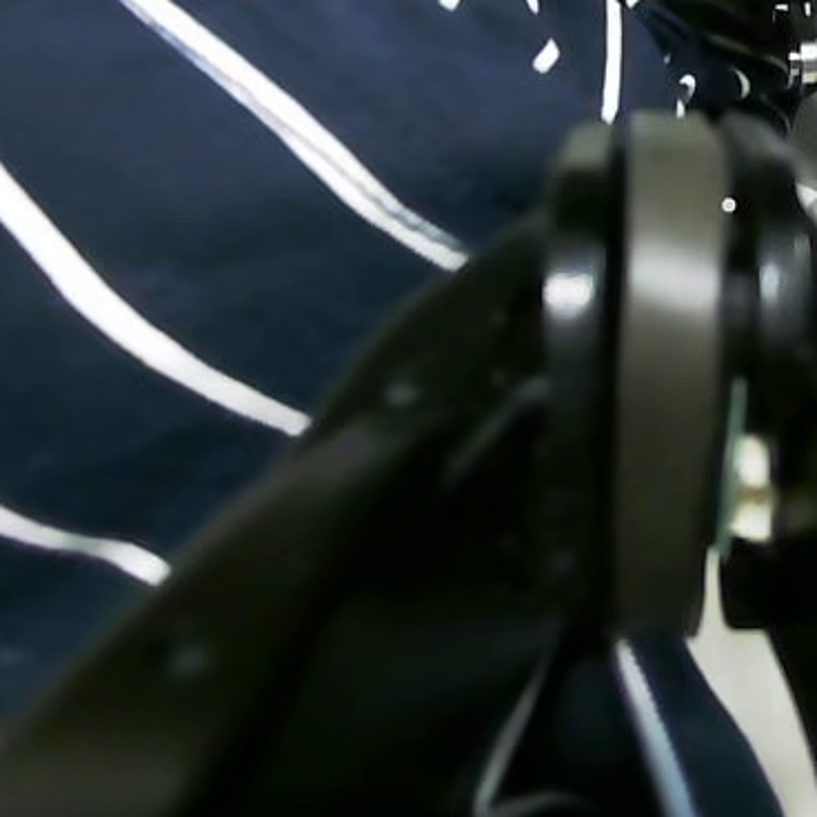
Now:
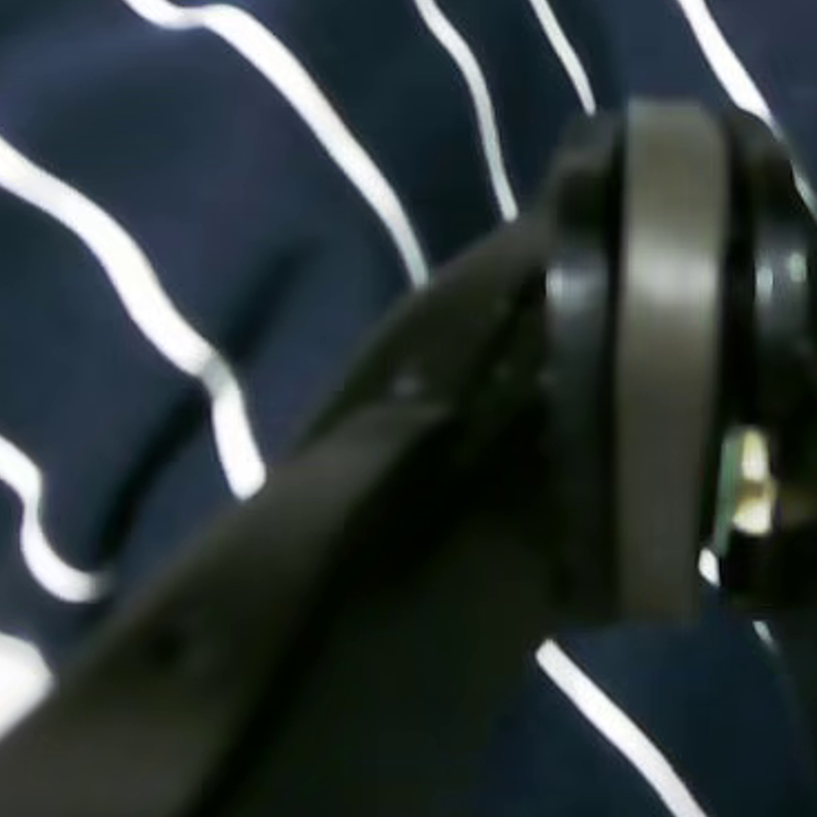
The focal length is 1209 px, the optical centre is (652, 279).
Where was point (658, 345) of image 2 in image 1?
moved
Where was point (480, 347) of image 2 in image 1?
on the gripper
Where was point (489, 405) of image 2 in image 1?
on the gripper
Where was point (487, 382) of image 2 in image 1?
on the gripper
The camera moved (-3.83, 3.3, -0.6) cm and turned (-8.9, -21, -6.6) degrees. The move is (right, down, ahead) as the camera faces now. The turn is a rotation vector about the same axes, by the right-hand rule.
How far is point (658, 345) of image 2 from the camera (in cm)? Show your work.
Same point in image 1: it moved, so can't triangulate
Depth by eye ≈ 9.5 cm
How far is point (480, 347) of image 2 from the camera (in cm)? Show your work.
Same point in image 1: it moves with the camera, so can't triangulate
Depth by eye ≈ 9.2 cm
